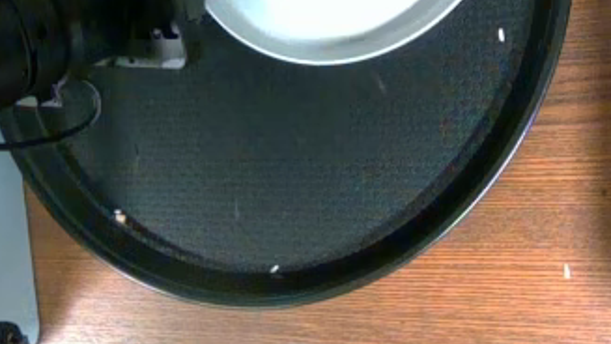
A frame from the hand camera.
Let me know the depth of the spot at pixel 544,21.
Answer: approximately 10.9 inches
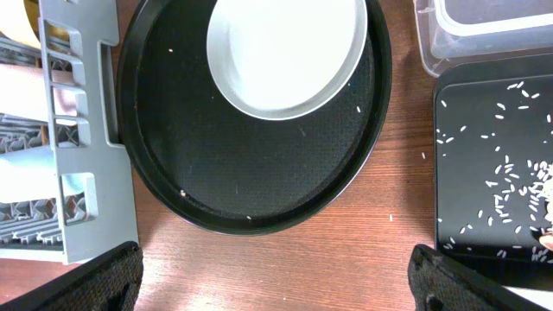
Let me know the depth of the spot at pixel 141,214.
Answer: approximately 16.5 inches
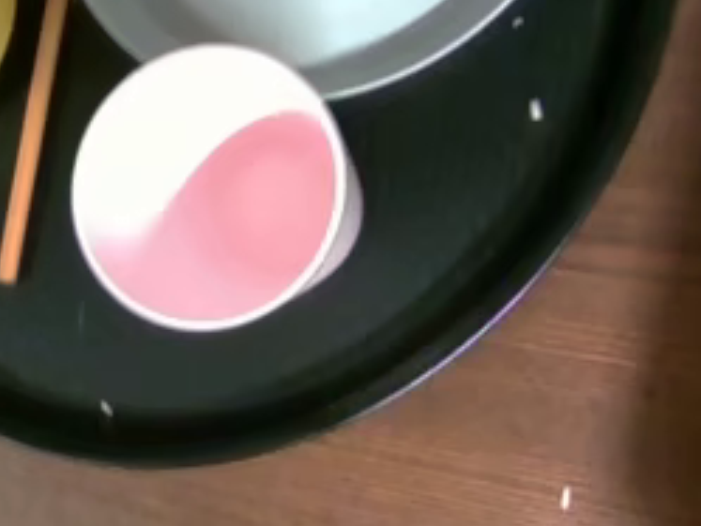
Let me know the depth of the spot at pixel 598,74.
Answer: approximately 12.1 inches
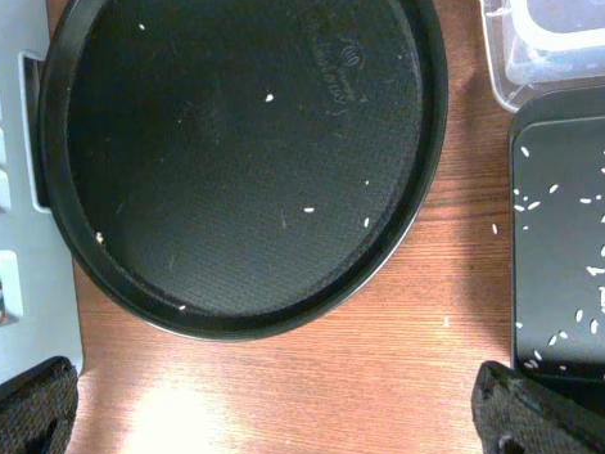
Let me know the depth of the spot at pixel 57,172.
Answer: approximately 15.3 inches
